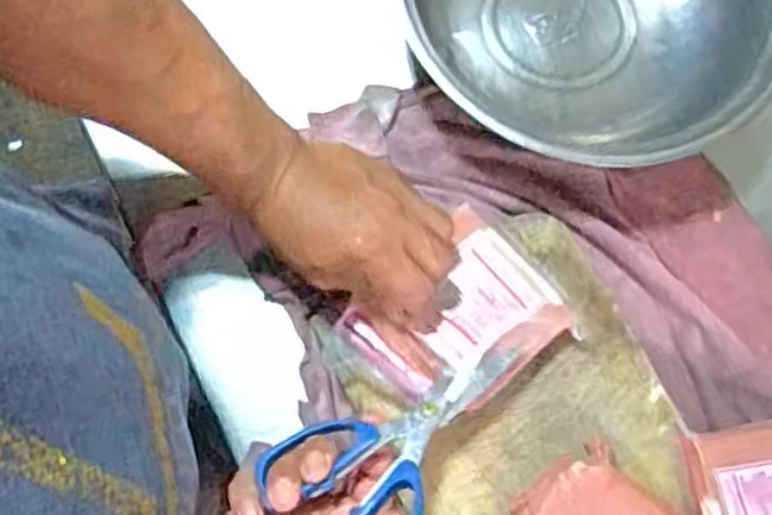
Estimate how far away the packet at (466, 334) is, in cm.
51.7
